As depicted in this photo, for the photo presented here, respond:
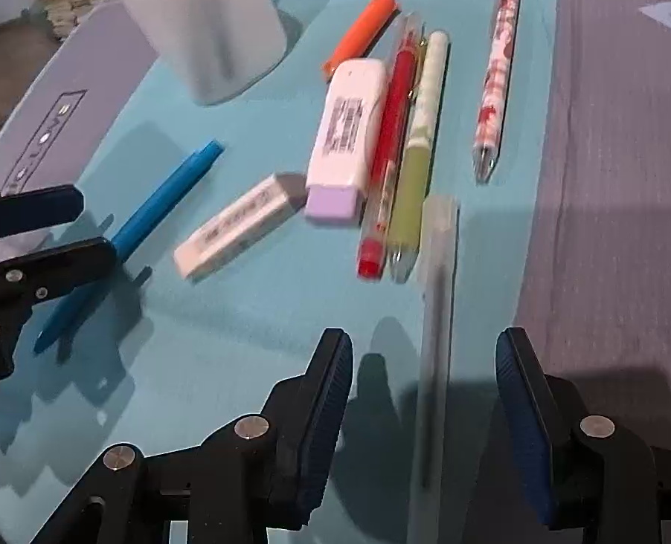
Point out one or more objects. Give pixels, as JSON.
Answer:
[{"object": "clear pen", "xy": [434, 384]}]

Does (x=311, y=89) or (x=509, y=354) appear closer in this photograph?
(x=509, y=354)

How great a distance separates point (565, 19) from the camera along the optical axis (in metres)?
0.187

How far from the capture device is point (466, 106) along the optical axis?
0.183 meters

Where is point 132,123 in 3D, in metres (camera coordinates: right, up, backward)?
(-0.127, 0.085, -0.251)

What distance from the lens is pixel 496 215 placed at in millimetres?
160

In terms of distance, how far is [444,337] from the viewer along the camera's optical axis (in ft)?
0.488

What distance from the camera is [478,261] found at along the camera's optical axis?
0.155 metres

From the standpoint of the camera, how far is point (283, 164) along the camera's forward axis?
0.655 ft

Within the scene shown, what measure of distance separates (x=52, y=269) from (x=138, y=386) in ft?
0.191

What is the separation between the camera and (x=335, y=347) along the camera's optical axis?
0.362 feet

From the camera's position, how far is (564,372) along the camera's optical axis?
0.430 feet

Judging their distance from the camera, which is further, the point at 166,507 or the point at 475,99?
the point at 475,99

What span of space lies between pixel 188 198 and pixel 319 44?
109 millimetres

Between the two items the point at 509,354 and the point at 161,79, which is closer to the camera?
the point at 509,354

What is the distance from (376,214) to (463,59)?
94 mm

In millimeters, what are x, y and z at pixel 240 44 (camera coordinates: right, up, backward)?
(-52, 112, -209)
